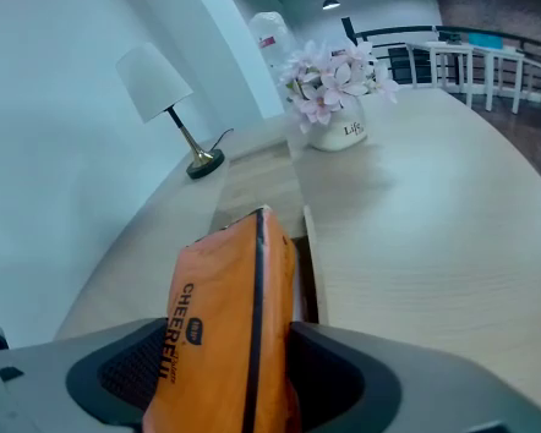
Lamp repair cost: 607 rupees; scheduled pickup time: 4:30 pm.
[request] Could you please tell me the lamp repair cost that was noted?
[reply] The noted lamp repair cost is 607 rupees.
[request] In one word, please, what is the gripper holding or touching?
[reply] Pack
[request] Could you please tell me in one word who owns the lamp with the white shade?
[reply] Unknown
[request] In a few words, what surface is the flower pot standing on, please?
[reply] A pale wooden tabletop
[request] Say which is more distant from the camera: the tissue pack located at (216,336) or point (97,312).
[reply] point (97,312)
